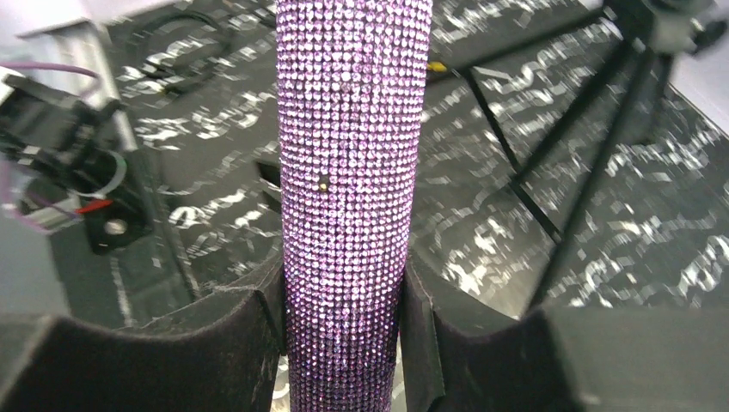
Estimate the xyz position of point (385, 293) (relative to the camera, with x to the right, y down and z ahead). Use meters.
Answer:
(0.006, 0.024, 0.108)

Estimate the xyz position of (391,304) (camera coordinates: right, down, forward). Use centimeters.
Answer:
(0.8, 2.8, 11.2)

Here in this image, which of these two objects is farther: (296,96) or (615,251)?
(615,251)

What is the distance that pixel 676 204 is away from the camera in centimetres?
46.5

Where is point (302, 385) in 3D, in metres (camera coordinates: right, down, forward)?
(-0.020, 0.056, 0.117)

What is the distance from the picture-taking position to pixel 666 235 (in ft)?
1.473

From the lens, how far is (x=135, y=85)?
529 millimetres

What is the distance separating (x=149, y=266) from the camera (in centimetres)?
42.7

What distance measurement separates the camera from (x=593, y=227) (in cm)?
45.2

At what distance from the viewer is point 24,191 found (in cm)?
46.2

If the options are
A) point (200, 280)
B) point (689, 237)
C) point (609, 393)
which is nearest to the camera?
point (609, 393)

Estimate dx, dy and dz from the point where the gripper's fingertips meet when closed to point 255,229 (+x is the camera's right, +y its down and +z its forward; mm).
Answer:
(-123, 6, 295)

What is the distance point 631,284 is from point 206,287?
0.485 m

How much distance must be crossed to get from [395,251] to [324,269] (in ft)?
0.068

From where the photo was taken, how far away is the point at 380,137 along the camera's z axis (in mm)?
93

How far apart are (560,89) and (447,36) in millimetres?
186

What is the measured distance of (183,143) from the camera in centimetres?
49.1

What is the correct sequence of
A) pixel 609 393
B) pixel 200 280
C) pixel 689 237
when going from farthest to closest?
pixel 689 237 → pixel 200 280 → pixel 609 393

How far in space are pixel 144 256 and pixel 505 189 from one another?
44.3cm

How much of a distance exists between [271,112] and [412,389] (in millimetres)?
469

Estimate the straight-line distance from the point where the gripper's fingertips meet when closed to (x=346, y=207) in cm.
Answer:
5.6

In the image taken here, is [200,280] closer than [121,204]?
Yes

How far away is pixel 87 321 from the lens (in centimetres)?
40.0

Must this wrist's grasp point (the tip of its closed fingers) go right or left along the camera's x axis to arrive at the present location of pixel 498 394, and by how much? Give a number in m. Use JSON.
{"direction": "right", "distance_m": 0.026}

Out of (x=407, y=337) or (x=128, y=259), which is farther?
(x=128, y=259)

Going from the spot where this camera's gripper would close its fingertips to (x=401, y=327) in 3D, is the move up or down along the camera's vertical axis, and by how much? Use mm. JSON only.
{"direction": "down", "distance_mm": 23}

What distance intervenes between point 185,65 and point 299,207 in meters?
0.548
